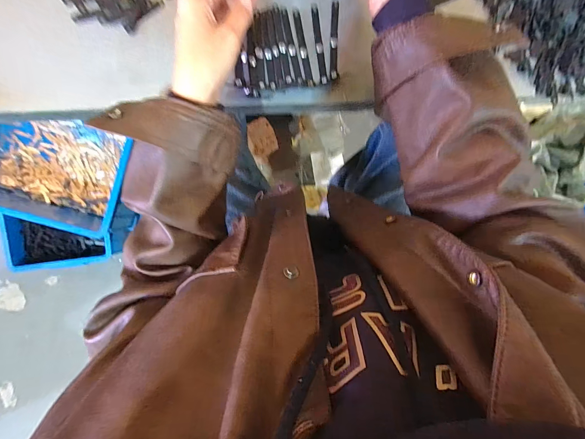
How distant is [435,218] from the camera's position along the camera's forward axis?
0.905 ft

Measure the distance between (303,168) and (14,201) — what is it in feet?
2.904

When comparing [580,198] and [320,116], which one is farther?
[580,198]

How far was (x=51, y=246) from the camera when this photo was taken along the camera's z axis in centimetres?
95.4

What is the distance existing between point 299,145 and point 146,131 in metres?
0.845

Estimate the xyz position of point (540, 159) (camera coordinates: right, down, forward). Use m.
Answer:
(0.930, -0.223, 1.124)

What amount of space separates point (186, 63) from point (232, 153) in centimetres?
8.2

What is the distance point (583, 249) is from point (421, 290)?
0.454 ft

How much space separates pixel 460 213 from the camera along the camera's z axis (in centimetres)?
25.9

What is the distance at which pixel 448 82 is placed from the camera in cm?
25.0

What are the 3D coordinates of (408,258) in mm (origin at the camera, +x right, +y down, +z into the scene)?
(88, 29, 224)

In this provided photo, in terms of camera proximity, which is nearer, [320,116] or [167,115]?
[167,115]

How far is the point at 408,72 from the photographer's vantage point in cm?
26.7

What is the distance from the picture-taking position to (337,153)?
3.354ft

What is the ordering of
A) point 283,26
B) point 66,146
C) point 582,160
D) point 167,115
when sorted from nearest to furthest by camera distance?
point 167,115 → point 283,26 → point 66,146 → point 582,160

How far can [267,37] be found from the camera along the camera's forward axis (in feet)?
1.121

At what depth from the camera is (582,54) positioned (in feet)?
1.251

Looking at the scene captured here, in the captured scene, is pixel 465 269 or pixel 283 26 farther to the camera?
pixel 283 26

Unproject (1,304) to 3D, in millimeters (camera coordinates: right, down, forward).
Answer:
(-1073, 314, 1076)

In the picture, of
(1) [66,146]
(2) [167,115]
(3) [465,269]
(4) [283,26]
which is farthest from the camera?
(1) [66,146]

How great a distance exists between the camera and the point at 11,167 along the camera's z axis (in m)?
0.870

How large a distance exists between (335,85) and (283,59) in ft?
0.222

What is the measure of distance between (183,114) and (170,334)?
0.166 m
